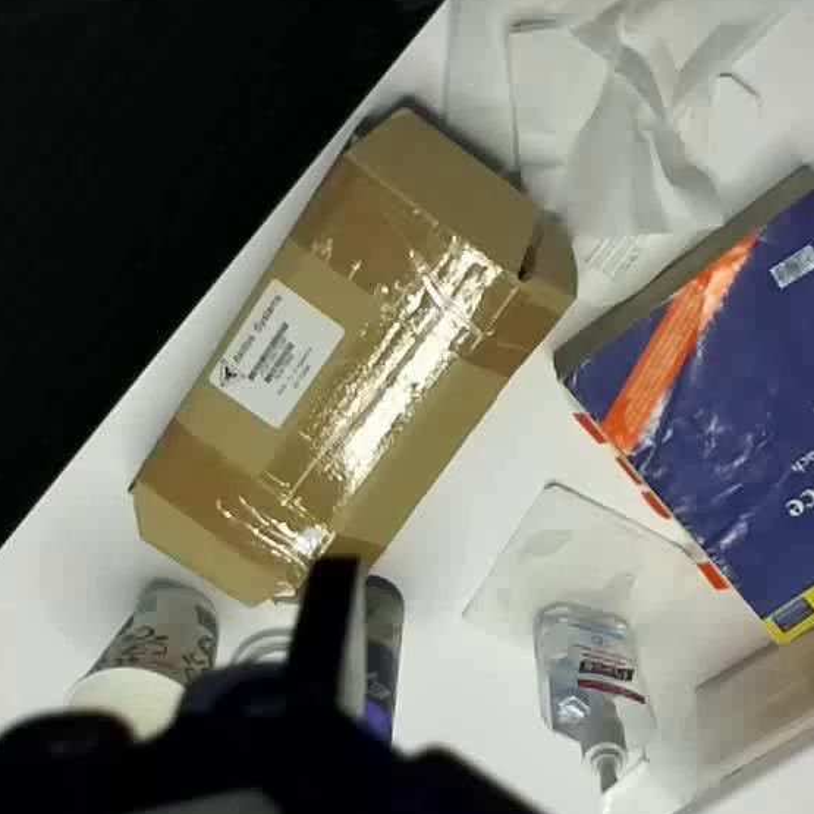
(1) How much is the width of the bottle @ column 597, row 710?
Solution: Somewhere near 2.7 inches.
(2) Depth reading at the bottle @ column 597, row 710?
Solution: The depth is 25.8 inches.
